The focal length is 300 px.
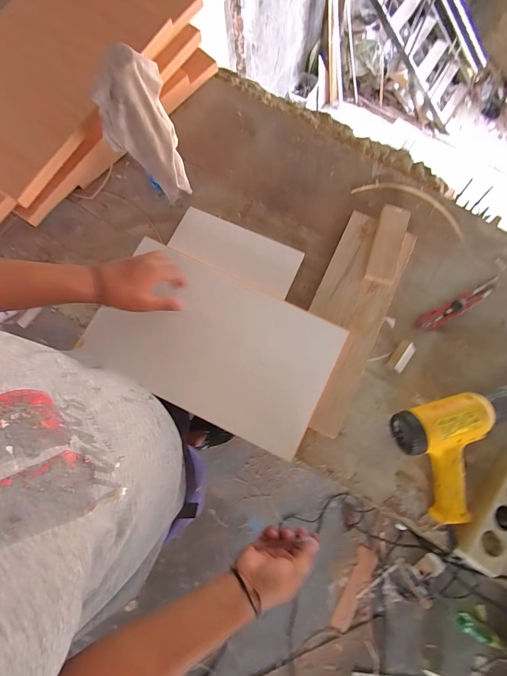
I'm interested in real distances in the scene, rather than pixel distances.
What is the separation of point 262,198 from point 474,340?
0.507 meters

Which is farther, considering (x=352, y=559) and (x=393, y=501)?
(x=352, y=559)

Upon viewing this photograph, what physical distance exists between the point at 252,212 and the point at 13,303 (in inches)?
17.21

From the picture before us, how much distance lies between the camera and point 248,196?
0.644 metres

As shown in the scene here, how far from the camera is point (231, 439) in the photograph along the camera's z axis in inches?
48.88

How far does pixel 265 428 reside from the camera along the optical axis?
476 mm

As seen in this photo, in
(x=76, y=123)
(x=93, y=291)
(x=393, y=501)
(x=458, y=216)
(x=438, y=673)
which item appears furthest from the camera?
(x=438, y=673)

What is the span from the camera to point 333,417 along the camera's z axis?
50.4 cm

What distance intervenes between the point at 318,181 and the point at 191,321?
398mm

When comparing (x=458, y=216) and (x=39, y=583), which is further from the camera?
(x=458, y=216)

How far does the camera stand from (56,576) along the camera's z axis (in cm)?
18.0

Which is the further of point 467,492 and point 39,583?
point 467,492

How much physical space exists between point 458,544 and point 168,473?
18.14 inches

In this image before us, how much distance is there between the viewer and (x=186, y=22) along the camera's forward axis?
0.646 metres

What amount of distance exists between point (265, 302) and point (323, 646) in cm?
136.3

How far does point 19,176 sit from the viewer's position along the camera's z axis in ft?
1.651

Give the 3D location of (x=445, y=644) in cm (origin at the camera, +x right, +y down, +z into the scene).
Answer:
(75.2, 120.0, 100.9)

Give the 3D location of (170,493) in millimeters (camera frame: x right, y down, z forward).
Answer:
(-111, 212, 390)

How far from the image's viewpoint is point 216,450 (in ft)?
4.063

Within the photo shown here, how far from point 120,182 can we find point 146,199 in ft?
0.216

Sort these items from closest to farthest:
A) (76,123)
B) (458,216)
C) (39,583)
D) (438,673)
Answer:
(39,583) < (76,123) < (458,216) < (438,673)

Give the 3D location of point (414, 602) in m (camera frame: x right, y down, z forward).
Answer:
(0.638, 1.047, 1.043)

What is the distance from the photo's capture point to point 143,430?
339 millimetres
